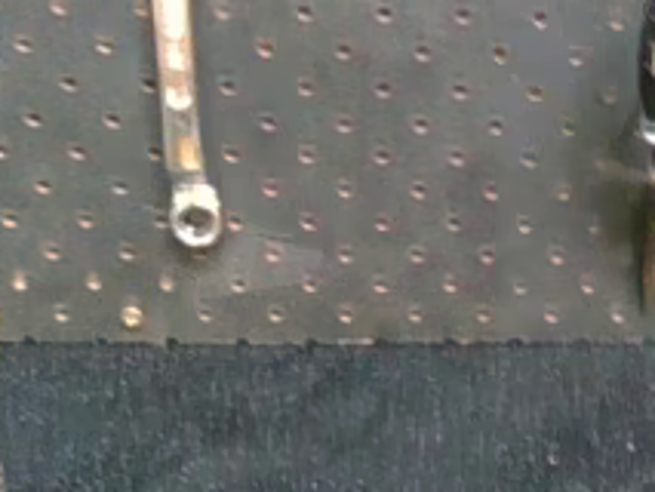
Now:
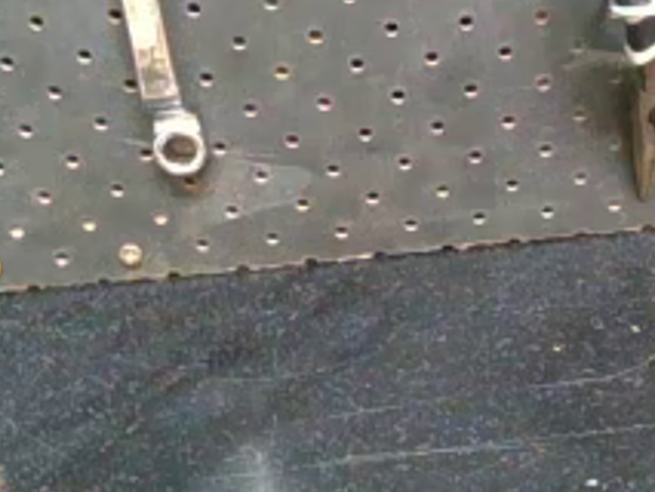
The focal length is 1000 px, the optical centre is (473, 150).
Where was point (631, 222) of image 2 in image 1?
[633, 334]
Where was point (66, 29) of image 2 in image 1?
[98, 92]
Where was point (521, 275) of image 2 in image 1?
[520, 377]
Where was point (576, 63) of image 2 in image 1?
[598, 176]
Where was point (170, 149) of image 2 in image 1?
[186, 219]
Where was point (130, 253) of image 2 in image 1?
[132, 316]
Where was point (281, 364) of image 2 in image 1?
[275, 450]
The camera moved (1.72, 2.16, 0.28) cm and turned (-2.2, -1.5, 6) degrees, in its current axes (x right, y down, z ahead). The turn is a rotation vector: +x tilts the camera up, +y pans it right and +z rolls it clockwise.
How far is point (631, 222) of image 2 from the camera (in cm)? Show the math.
In image 1: (633, 334)
Lens distortion: small
Corrected for the turn = (633, 334) rotated by (2.2, 1.5, -6) degrees = (675, 276)
Shift in y = 276 - 222 = 54 px
Pixels from centre = 276 - 150 = 126 px
Depth = (focal length · move down - pixels from centre · move ahead) / shift = (1000 · 2.16 - 126 · 0.28) / 54 = (2160 - 35.28) / 54 = 2124.72 / 54 = 39.3 cm
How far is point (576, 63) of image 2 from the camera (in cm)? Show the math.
In image 1: (598, 176)
Lens distortion: small
Corrected for the turn = (598, 176) rotated by (2.2, 1.5, -6) degrees = (625, 123)
Shift in y = 123 - 63 = 60 px
Pixels from centre = 123 - 150 = -27 px
Depth = (focal length · move down - pixels from centre · move ahead) / shift = (1000 · 2.16 - (-27) · 0.28) / 60 = (2160 - (-7.56)) / 60 = 2167.56 / 60 = 36.1 cm
